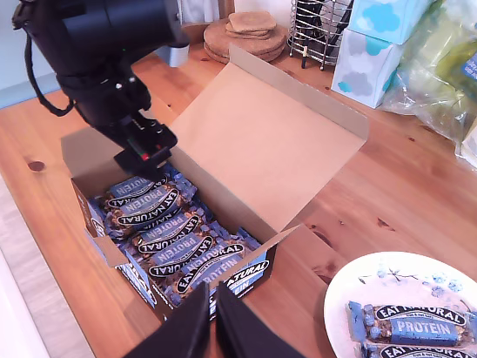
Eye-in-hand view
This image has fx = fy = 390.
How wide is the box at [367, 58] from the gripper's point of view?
Measured across, the box at [367, 58] comes to 10.2 centimetres.
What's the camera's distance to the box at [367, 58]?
The box at [367, 58] has a depth from the camera of 69.7 centimetres.
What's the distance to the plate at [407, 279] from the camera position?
The z-distance from the camera to the plate at [407, 279] is 47.3 centimetres.
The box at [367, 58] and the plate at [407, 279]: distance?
The Euclidean distance from the box at [367, 58] to the plate at [407, 279] measures 41.7 centimetres.
